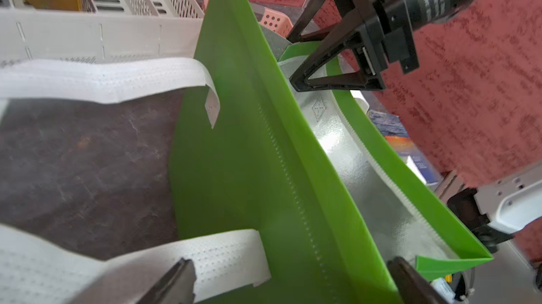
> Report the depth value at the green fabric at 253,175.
0.143 meters
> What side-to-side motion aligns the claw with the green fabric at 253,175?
left by 0.022 meters
